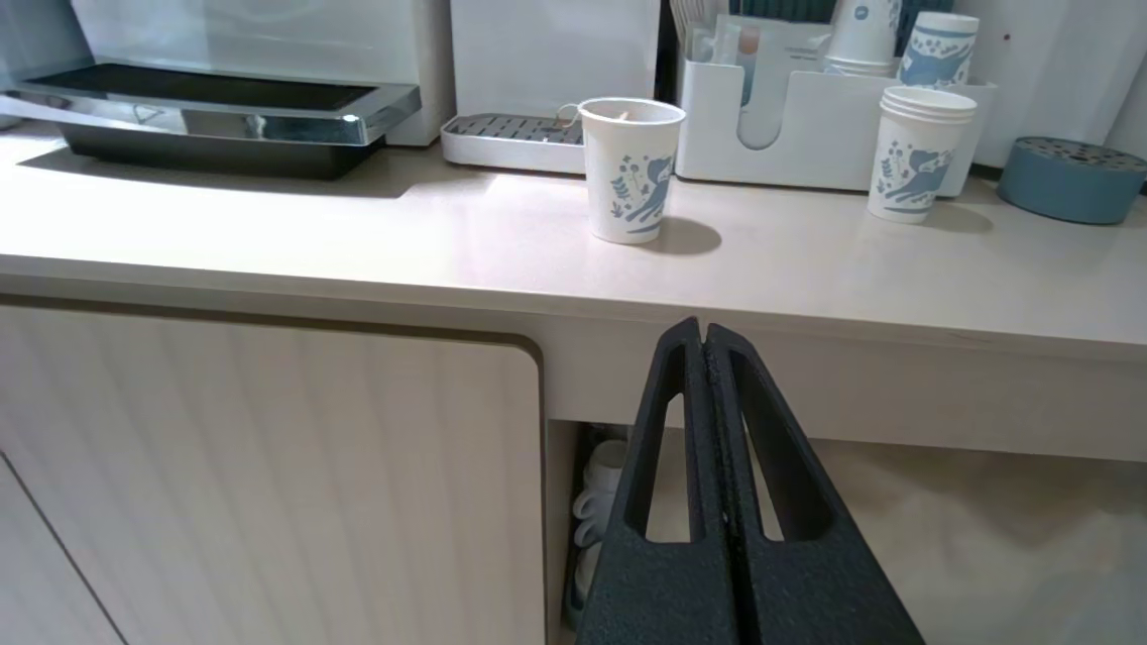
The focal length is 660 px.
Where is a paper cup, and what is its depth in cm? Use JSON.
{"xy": [629, 124], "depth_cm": 42.9}
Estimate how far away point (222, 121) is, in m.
0.493
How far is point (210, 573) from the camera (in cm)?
56.4
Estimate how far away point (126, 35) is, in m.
0.579
